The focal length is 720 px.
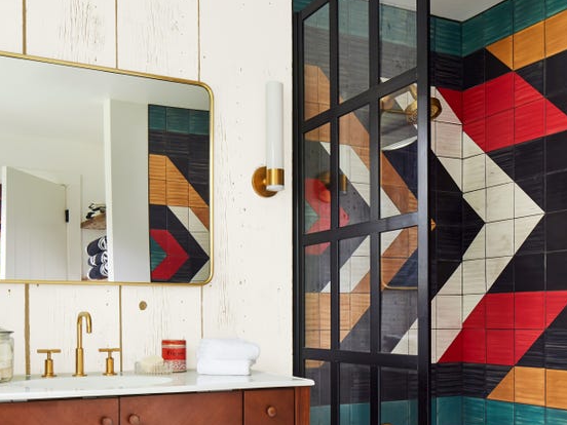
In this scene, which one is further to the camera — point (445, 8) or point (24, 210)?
point (445, 8)

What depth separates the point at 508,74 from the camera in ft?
10.1

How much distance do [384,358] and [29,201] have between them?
1.23 m

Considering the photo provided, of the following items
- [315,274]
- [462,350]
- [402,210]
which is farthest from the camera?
[462,350]

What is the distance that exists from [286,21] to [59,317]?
4.60 feet

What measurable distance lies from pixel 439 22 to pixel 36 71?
183 centimetres

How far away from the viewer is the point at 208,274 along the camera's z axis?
8.37 ft

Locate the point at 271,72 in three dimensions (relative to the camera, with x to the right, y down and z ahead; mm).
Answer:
(-46, -535, 2779)

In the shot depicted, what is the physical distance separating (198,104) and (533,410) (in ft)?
5.75

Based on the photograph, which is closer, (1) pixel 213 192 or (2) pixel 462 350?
(1) pixel 213 192

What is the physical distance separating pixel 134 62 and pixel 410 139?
99cm

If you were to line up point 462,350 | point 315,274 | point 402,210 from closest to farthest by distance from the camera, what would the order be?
point 402,210 < point 315,274 < point 462,350

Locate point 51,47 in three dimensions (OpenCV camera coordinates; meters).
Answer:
(-0.76, -0.54, 2.38)

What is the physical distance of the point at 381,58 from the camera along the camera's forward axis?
93.4 inches

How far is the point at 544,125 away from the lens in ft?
9.48

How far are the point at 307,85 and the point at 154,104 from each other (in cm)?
60

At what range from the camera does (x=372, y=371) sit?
92.1 inches

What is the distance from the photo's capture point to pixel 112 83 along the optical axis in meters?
2.45

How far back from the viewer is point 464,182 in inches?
129

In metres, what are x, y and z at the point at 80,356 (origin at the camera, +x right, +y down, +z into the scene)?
(-0.62, 0.44, 2.20)

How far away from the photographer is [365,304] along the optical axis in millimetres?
2385

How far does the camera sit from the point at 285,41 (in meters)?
2.82
